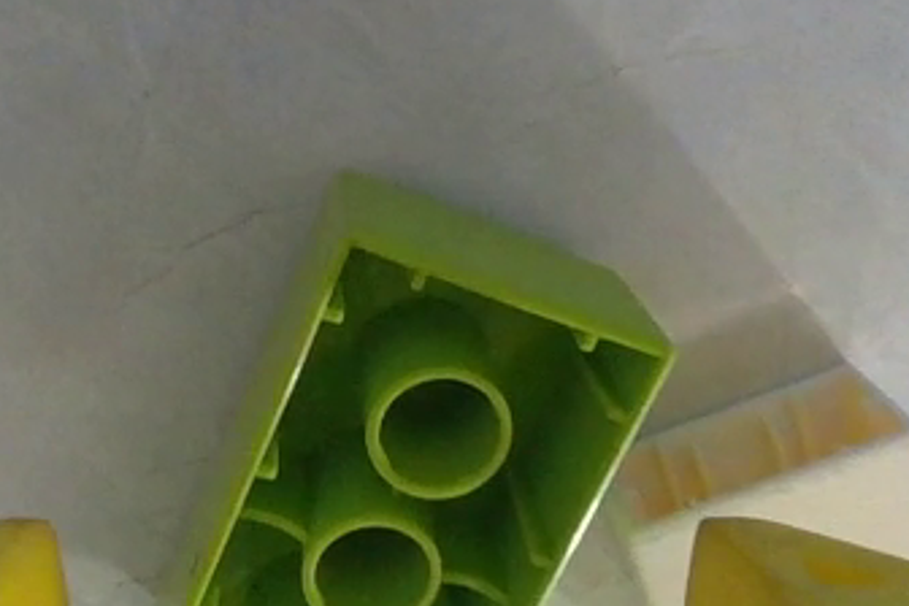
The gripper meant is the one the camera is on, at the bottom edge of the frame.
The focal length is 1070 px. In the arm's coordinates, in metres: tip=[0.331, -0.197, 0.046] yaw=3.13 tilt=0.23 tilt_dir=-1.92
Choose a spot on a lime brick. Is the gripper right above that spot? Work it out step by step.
Lime brick: at (396, 539)
Going straight down, the gripper lands at: (370, 545)
Offset right in the picture ≈ 0.002 m
Offset up in the picture ≈ -0.002 m
Picture right, in the arm's axes = (cos(yaw), sin(yaw)) = (cos(3.13), sin(3.13)) = (-1.000, 0.012)
Picture up, in the arm's axes = (-sin(yaw), cos(yaw)) = (-0.012, -1.000)
Move = offset right * picture right + offset up * picture up = 0.002 * (-1.000, 0.012) + (-0.002) * (-0.012, -1.000) = (-0.002, 0.002) m
New position = tip + move = (0.331, -0.197) + (-0.002, 0.002) = (0.329, -0.195) m
Distance to move = sqrt((-0.002)^2 + 0.002^2) = 0.003 m
Lined up (within 0.02 m)? 0.003 < 0.02, so yes
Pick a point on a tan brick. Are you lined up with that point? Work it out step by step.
Tan brick: at (788, 461)
Going straight down, the gripper lands at: (370, 545)
Offset right in the picture ≈ 0.043 m
Offset up in the picture ≈ 0.001 m
Picture right, in the arm's axes = (cos(yaw), sin(yaw)) = (cos(3.13), sin(3.13)) = (-1.000, 0.012)
Picture up, in the arm's axes = (-sin(yaw), cos(yaw)) = (-0.012, -1.000)
Move = offset right * picture right + offset up * picture up = 0.043 * (-1.000, 0.012) + 0.001 * (-0.012, -1.000) = (-0.043, 0.000) m
New position = tip + move = (0.331, -0.197) + (-0.043, 0.000) = (0.288, -0.197) m
Distance to move = sqrt((-0.043)^2 + 0.000^2) = 0.043 m
Lined up (within 0.02 m)? 0.043 >= 0.02, so no
